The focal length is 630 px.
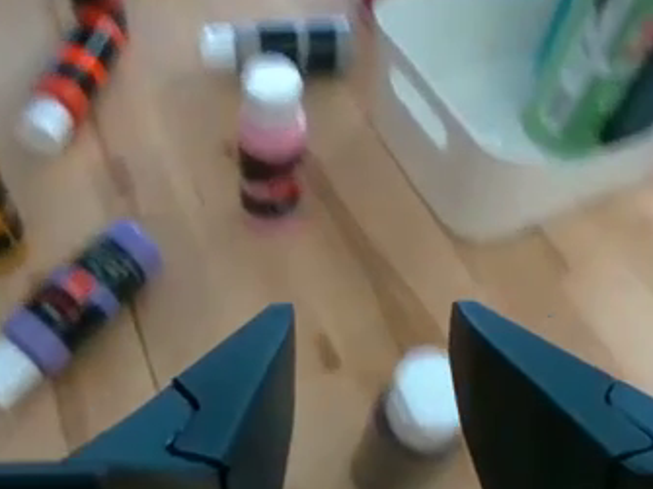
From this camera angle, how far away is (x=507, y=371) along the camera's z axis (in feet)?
0.281

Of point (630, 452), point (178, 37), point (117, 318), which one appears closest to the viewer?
point (630, 452)

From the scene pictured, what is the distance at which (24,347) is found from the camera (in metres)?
0.276

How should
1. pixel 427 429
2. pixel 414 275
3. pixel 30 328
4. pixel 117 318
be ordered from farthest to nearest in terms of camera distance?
pixel 414 275, pixel 117 318, pixel 30 328, pixel 427 429

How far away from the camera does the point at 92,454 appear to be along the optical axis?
0.194 feet

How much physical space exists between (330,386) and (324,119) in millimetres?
181

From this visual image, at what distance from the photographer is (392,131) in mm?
382

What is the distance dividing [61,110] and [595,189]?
313mm

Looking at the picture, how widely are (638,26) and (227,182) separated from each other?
0.239 meters

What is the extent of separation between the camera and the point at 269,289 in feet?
1.103

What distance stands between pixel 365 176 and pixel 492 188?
0.300ft

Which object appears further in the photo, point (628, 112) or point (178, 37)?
point (178, 37)

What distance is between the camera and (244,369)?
79 millimetres

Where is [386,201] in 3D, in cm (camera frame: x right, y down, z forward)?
(3.6, -2.6, 37.6)

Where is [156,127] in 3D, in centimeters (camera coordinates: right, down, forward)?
(-10.6, -7.3, 39.5)

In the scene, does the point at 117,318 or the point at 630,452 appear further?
the point at 117,318

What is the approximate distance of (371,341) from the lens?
0.324 metres

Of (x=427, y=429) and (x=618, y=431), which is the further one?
(x=427, y=429)

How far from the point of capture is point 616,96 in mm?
365

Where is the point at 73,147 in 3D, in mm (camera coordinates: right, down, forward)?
(-153, -59, 380)

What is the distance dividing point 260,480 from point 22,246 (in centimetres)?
29.7

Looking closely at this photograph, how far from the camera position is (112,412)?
0.293m

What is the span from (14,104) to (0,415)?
20.4cm
